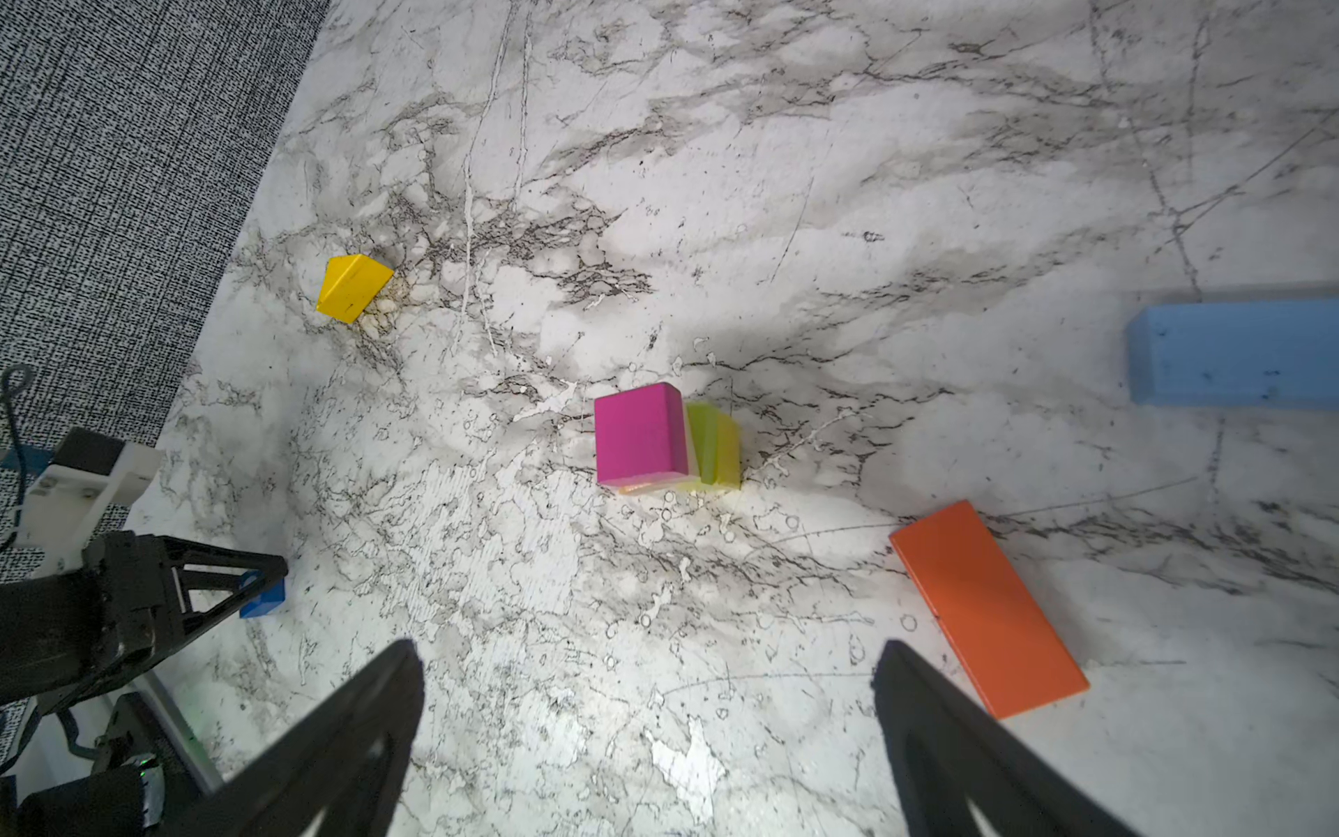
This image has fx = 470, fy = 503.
The true width of the magenta cube is 3 cm.
From the viewpoint of this photo, the blue slab at column 1197, row 361 is 15 cm away.
